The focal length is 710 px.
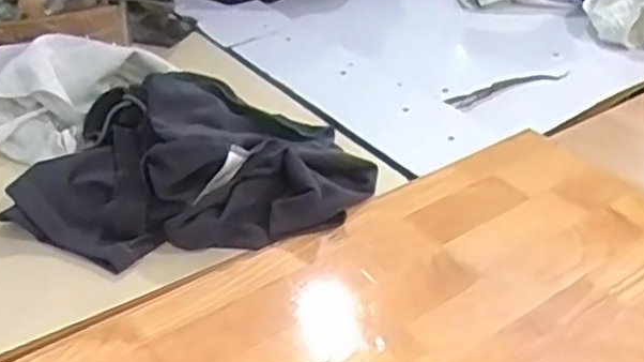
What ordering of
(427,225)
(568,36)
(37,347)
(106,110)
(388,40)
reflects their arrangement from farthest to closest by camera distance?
(388,40), (568,36), (106,110), (427,225), (37,347)

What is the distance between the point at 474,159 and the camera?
82.7 cm

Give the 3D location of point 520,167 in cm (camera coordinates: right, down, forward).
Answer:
(22.3, -1.5, 80.9)

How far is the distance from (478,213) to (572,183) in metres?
0.126

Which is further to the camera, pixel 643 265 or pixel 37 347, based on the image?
pixel 643 265

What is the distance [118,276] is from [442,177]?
0.365 metres

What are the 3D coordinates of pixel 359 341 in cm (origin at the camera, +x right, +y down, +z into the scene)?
(3.1, 13.2, 58.9)

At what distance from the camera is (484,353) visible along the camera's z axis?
59.0 centimetres

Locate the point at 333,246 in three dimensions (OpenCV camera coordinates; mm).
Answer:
(11, 64, 696)

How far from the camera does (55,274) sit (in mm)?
657

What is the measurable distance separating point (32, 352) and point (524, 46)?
0.955m

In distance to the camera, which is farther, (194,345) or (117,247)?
(117,247)

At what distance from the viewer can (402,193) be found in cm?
76.5

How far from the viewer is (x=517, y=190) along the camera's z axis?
30.67 inches

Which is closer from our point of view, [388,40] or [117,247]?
[117,247]

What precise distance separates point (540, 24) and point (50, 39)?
79.9 centimetres

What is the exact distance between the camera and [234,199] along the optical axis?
69.8cm

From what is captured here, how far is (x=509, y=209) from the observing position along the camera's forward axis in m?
0.751

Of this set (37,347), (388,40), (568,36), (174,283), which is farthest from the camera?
(388,40)

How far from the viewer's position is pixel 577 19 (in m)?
1.200

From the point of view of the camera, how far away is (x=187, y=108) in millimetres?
783

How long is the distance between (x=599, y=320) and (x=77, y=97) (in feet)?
2.069

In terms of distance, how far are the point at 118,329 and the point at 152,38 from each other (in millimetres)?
661
